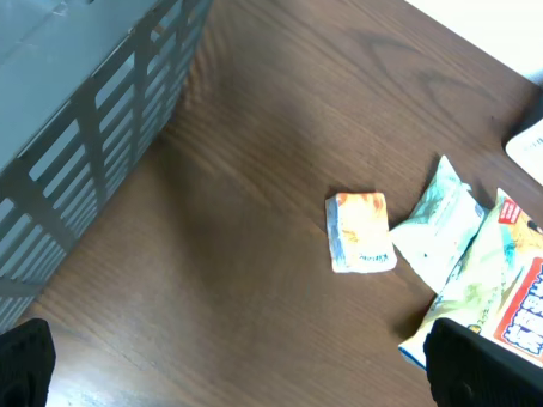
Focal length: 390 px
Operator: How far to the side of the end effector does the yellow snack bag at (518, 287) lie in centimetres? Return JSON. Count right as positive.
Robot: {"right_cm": 26.1}
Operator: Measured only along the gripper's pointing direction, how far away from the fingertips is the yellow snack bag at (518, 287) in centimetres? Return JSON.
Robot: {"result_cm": 21.5}
